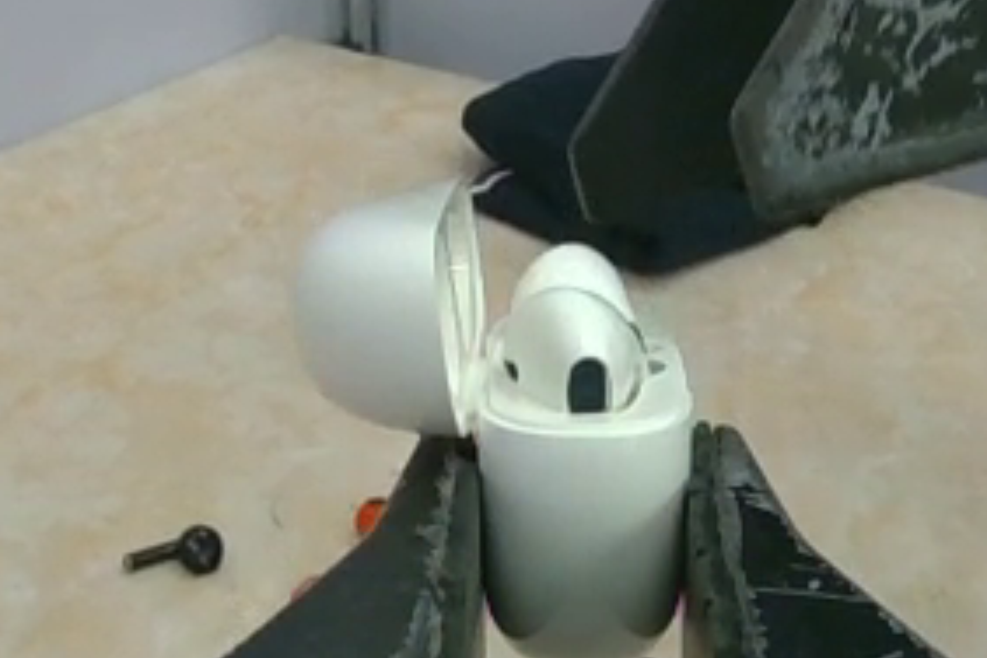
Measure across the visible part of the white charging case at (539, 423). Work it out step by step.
True size ≈ 4.6 cm
Opposite edges: (376, 205), (674, 603)
Size in the image = √((674 − 376)² + (603 − 205)²) = 497 px
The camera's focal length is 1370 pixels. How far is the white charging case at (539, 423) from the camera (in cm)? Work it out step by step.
Depth = focal length × true size ÷ size in the image = 1370 × 4.6 ÷ 497 = 12.7 cm
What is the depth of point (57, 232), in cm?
68.0
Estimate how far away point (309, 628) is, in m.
0.092
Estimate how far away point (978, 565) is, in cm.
48.3
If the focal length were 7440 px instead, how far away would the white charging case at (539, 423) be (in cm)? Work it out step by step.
Depth = focal length × true size ÷ size in the image = 7440 × 4.6 ÷ 497 = 68.9 cm
